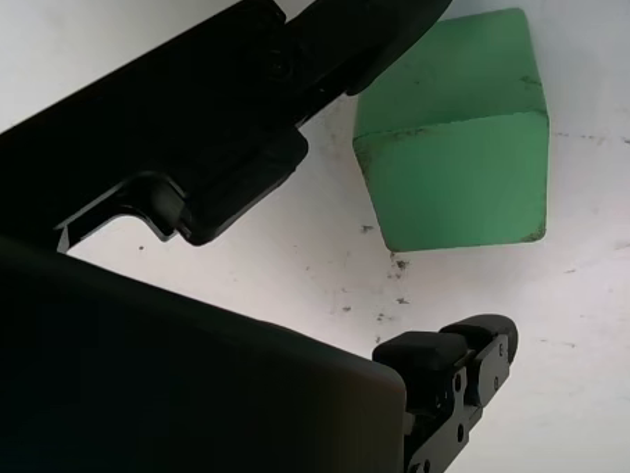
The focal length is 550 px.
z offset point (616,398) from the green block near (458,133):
18.9 cm
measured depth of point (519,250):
22.7 cm
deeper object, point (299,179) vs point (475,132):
point (299,179)
